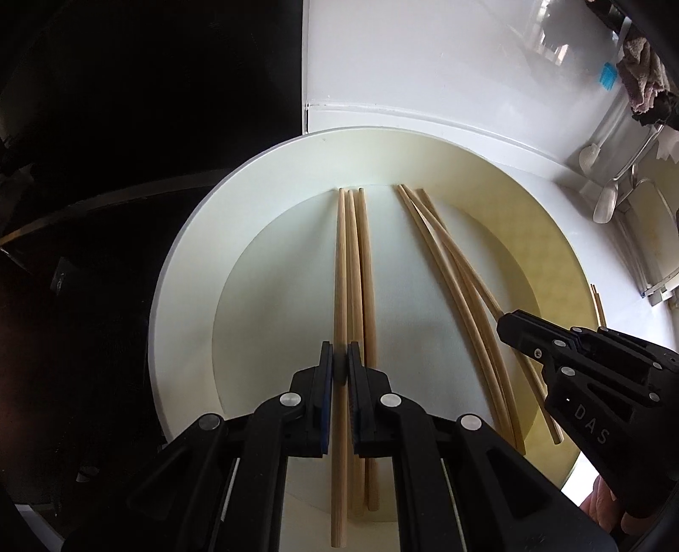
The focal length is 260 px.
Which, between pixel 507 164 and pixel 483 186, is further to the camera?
pixel 507 164

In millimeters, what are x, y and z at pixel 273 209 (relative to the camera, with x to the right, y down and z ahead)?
(-49, -55, 187)

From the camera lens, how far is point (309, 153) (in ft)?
0.555

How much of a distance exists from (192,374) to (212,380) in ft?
0.069

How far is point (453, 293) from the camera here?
17.7 cm

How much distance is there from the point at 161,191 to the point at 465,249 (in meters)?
0.316

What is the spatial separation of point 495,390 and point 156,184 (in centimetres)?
37.4

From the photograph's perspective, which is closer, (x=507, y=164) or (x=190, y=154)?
(x=190, y=154)

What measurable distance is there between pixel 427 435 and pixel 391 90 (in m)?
0.320

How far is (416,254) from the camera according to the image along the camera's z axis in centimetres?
19.1

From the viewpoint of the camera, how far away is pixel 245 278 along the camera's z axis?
0.171 metres

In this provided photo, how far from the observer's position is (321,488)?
0.116m

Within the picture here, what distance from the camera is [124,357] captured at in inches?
6.03

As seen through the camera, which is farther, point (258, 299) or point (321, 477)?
point (258, 299)

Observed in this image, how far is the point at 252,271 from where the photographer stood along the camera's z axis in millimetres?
174

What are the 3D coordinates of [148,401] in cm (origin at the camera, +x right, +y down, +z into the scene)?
(-14.5, 8.9, 14.3)

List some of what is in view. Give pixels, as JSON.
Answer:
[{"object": "white countertop", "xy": [425, 64]}]

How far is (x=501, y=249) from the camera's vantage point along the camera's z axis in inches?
8.00
